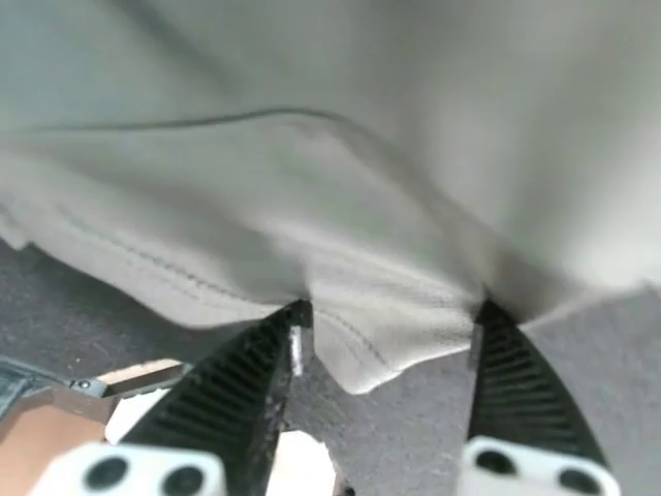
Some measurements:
Input: Estimate, in the real 3D scene, the distance from the spot at pixel (413, 366) to the spot at pixel (601, 78).
Output: approx 10.0cm
Input: Relative to the camera, is the spot at pixel (205, 238) nearer than the spot at pixel (193, 465)?
Output: nope
Input: Find the depth of the spot at pixel (413, 366).
Output: The camera is 15.3cm from the spot at pixel (413, 366).
Input: Tell me the distance between the camera and the spot at pixel (529, 222).
Output: About 10.6cm.
Input: Depth estimate for the spot at pixel (428, 136), please.
Output: I'd estimate 10.0cm.
Input: Give me the depth of the spot at pixel (601, 78).
Output: It's 8.4cm away.
Input: Not the pixel distance, the real one: how far is the spot at pixel (146, 476) from the spot at pixel (205, 238)?
Output: Best guess: 7.0cm.
